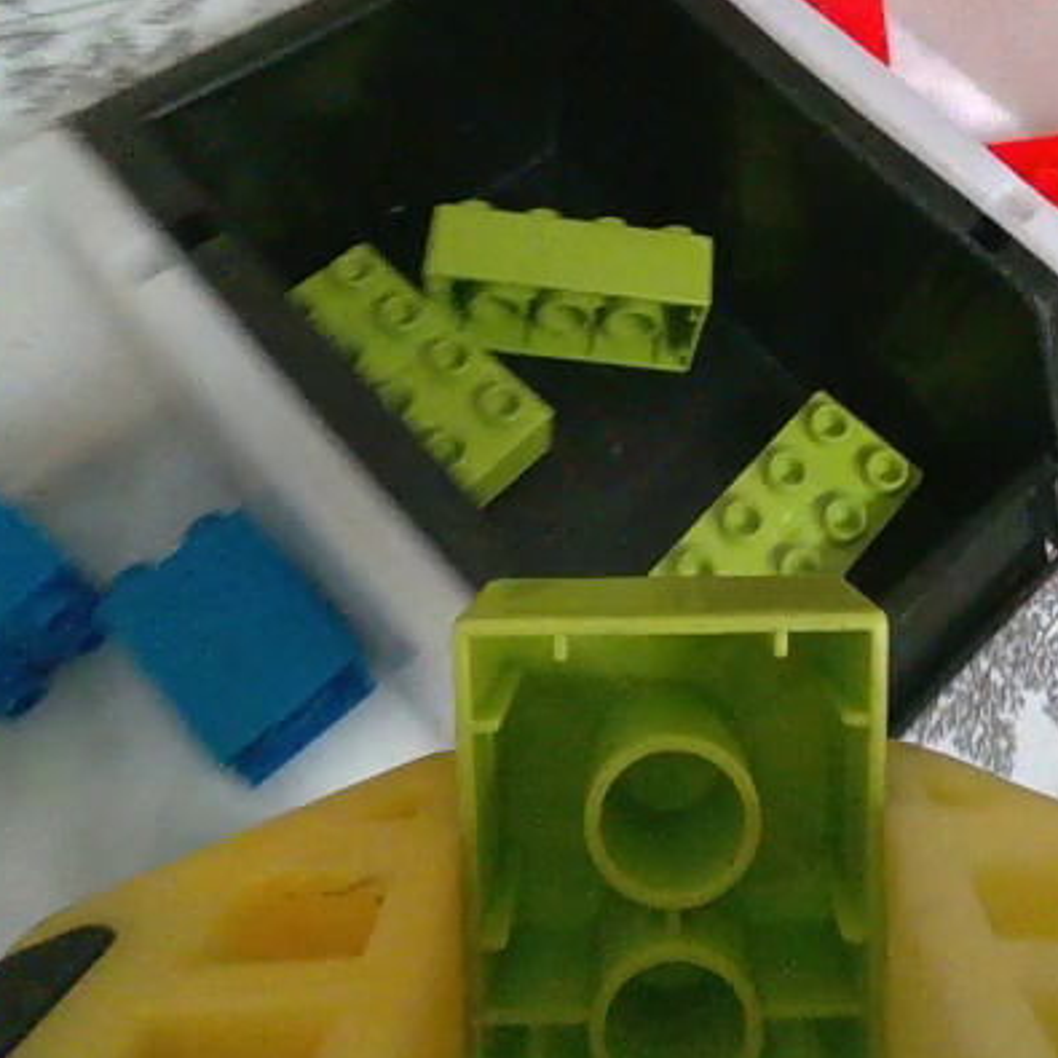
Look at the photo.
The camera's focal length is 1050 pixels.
(1) If the two objects were actually the same size, which would look smaller in the image, the lime green lego @ [676, 735] or the lime brick @ [545, 285]? Format: JSON
Solution: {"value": "the lime brick"}
(2) Suppose the lime green lego @ [676, 735] and the blue lego @ [223, 622] trade spots. Would the lime green lego @ [676, 735] then be the one farther left in the image? Format: JSON
Solution: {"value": "yes"}
(3) Would a left-to-right scan of this photo reach the blue lego @ [223, 622] before the lime green lego @ [676, 735]? Format: JSON
Solution: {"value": "yes"}
(4) In top-left-origin pixel coordinates, would checking whether the y of the lime green lego @ [676, 735] exceeds the y of the lime brick @ [545, 285] return true? Format: JSON
Solution: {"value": "yes"}
(5) Applying a synthetic depth-of-field filter focused right near the lens, which would lose more detail, the lime green lego @ [676, 735] or the lime brick @ [545, 285]? Format: JSON
Solution: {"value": "the lime brick"}
